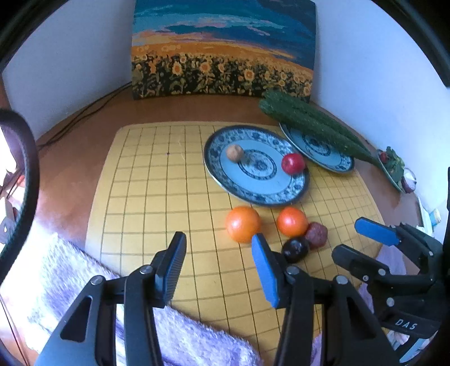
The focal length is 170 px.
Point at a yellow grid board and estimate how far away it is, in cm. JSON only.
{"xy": [157, 189], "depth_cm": 18.5}
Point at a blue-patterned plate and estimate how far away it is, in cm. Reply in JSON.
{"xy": [256, 179], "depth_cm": 20.8}
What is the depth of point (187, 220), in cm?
17.0
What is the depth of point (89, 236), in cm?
14.0
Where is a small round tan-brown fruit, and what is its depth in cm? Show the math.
Position in the image: (235, 153)
Endpoints: (228, 147), (241, 158)
Apparent span = sqrt((241 - 228)**2 + (158 - 147)**2) = 17 px
Actual span ~ 2.2 cm
Depth = focal length * actual span / apparent span = 170 * 2.2 / 17 = 22.0 cm
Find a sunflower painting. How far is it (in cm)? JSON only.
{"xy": [241, 47], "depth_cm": 29.3}
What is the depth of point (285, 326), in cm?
4.3
